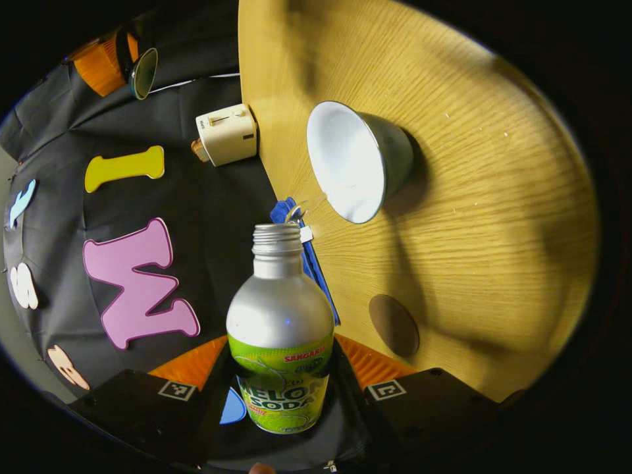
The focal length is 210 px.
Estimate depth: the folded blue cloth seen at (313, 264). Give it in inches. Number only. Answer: 17.9
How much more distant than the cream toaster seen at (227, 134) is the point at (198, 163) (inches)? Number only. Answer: 3.7
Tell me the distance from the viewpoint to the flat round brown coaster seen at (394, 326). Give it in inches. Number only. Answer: 9.1
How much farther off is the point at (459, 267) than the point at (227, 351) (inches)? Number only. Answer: 0.8
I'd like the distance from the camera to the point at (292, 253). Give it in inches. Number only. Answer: 4.2
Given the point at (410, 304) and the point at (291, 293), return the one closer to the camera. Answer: point at (291, 293)
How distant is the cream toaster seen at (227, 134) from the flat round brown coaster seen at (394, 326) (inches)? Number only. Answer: 23.6
